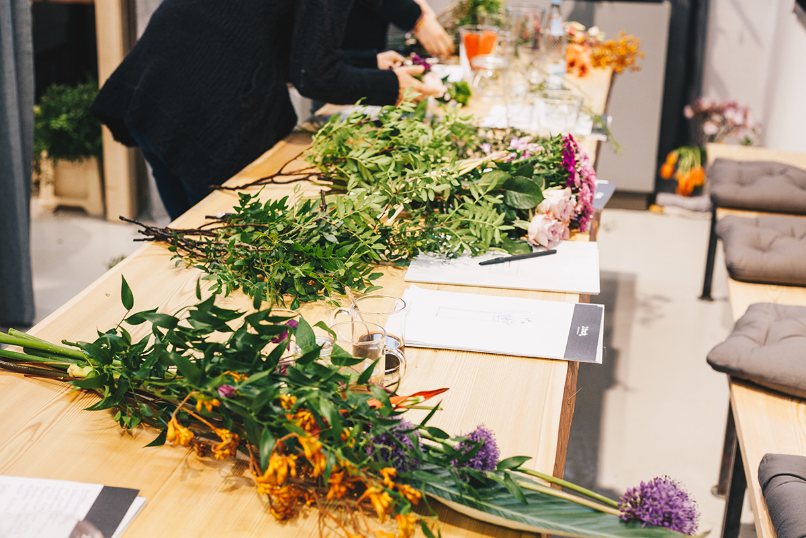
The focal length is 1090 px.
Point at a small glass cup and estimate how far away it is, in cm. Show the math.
Location: (385, 319)
Edge pixels: (362, 296), (404, 370)
Span in pixels = √((404 - 362)² + (370 - 296)²) = 85 px
Physical span ≈ 11.9 cm
Depth = focal length · physical span / span in pixels = 1090 · 11.9 / 85 = 152.6 cm
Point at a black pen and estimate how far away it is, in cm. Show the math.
Location: (516, 257)
Edge pixels: (479, 263), (556, 251)
Span in pixels = √((556 - 479)² + (263 - 251)²) = 78 px
Physical span ≈ 13.3 cm
Depth = focal length · physical span / span in pixels = 1090 · 13.3 / 78 = 185.9 cm
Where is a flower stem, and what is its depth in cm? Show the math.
Location: (568, 485)
Edge pixels: (518, 467), (617, 504)
Span in pixels = √((617 - 518)² + (504 - 467)²) = 106 px
Physical span ≈ 12.5 cm
Depth = focal length · physical span / span in pixels = 1090 · 12.5 / 106 = 128.5 cm
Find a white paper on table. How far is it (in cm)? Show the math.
Location: (504, 326)
Edge pixels: (408, 316), (603, 335)
Span in pixels = √((603 - 408)² + (335 - 316)²) = 196 px
Physical span ≈ 29.4 cm
Depth = focal length · physical span / span in pixels = 1090 · 29.4 / 196 = 163.5 cm
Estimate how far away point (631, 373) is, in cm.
305.4
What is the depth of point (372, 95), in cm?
235.1
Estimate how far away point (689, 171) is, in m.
4.465
